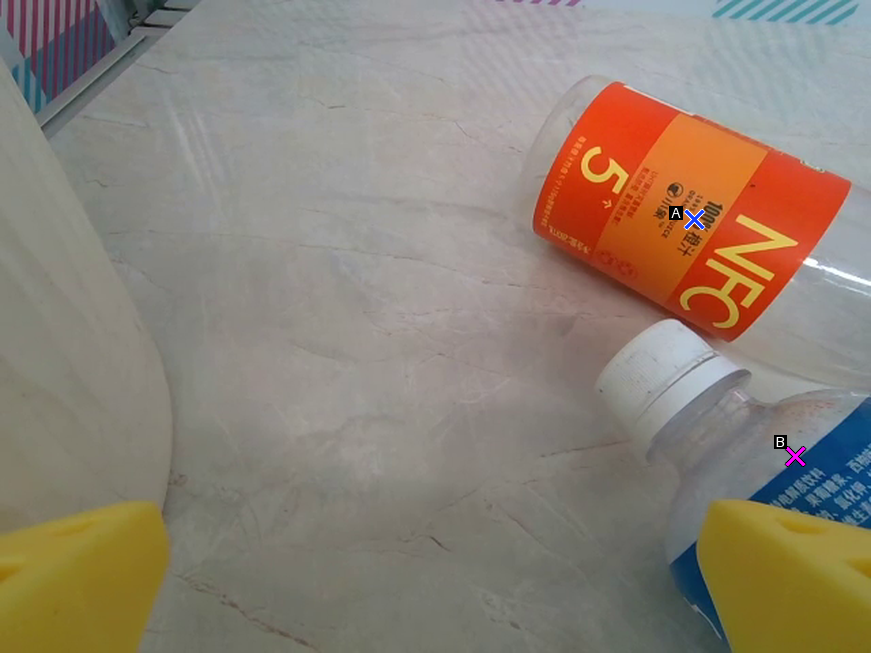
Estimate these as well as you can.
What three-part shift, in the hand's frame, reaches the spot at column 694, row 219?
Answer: 7.6 centimetres right, then 3.3 centimetres up, then 8.3 centimetres forward
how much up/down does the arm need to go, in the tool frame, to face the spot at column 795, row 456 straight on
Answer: 0.7 centimetres up
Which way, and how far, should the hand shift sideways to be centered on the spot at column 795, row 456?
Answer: 6.9 centimetres right
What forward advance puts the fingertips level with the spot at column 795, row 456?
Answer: roughly 1.1 centimetres
